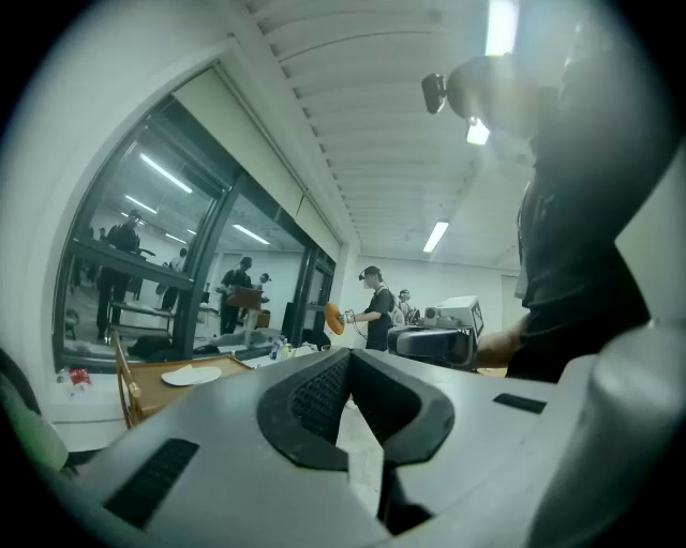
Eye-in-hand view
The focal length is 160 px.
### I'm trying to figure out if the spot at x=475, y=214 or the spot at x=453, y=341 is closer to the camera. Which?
spot at x=453, y=341

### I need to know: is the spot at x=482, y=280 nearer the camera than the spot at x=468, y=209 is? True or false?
false

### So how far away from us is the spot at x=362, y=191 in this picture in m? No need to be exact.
2.3

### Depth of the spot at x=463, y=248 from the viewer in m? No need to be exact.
3.2

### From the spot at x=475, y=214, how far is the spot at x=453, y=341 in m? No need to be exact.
2.9

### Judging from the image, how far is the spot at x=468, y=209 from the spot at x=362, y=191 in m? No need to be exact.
1.7

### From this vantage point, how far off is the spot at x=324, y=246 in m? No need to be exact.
2.9

